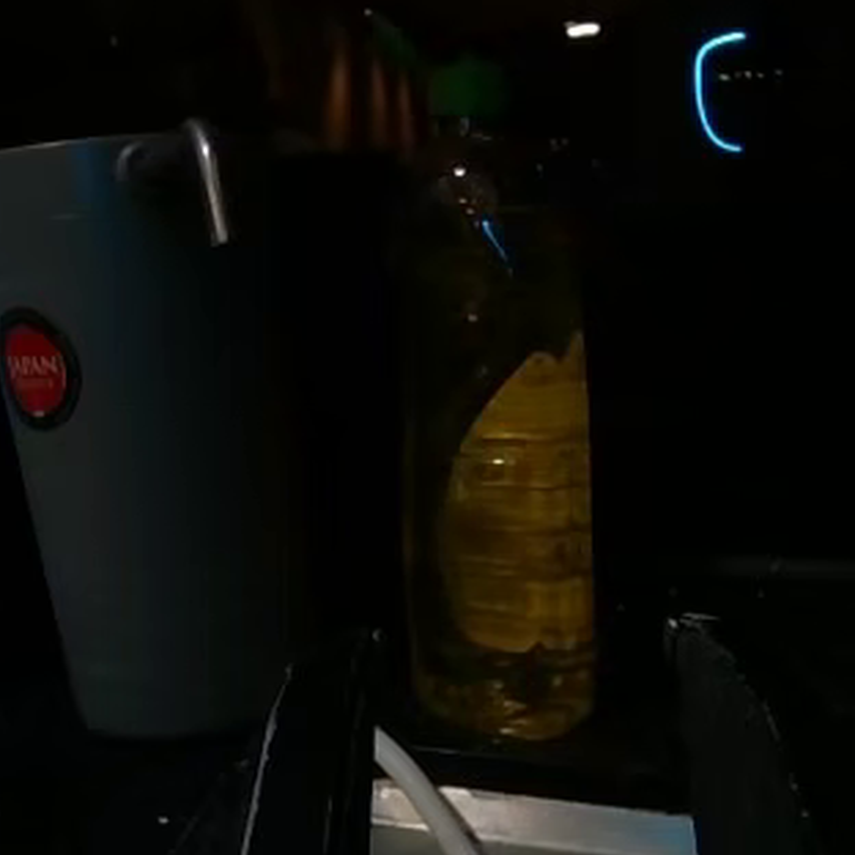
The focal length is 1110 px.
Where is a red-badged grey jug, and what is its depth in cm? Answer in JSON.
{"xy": [124, 283], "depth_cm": 42.3}
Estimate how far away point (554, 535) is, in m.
0.45
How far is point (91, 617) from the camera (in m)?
0.47
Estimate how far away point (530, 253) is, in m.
0.42
